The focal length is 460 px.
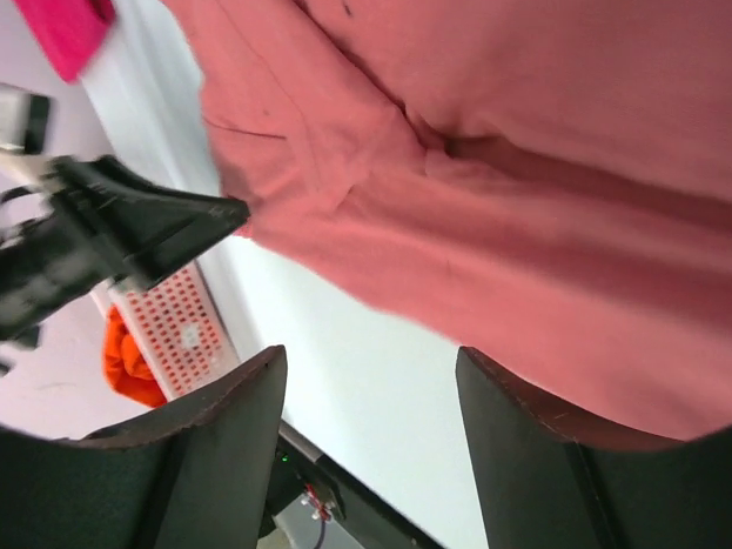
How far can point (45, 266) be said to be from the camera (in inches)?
12.93

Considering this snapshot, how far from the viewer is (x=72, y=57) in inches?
20.74

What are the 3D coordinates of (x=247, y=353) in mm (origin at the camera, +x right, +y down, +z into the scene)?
(-160, 107, 623)

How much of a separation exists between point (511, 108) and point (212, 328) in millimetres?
529

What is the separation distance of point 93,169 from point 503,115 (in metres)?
0.287

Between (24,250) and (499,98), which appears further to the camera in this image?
(24,250)

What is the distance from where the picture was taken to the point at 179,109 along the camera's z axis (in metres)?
0.421

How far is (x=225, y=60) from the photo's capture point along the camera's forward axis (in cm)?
30.7

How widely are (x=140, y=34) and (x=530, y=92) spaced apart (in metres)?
0.383

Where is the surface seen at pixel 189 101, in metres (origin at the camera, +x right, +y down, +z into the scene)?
(-0.152, -0.149, 0.399)

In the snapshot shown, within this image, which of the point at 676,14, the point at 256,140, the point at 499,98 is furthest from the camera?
the point at 256,140

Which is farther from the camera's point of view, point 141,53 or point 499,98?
point 141,53

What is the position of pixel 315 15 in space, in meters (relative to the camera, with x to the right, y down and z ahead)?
(-0.025, -0.130, 0.231)

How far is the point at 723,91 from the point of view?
0.432ft

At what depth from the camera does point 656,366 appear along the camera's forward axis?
0.187 meters

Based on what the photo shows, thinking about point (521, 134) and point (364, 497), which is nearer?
point (521, 134)

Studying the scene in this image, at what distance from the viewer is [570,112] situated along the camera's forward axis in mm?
165

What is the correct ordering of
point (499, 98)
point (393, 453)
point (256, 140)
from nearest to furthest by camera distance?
point (499, 98) < point (256, 140) < point (393, 453)

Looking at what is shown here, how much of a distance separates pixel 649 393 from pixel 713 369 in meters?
0.032

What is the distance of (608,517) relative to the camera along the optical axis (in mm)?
58

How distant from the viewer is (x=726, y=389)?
16.9cm

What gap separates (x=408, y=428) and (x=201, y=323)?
0.338 meters

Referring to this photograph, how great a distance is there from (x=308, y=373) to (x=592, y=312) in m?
0.346
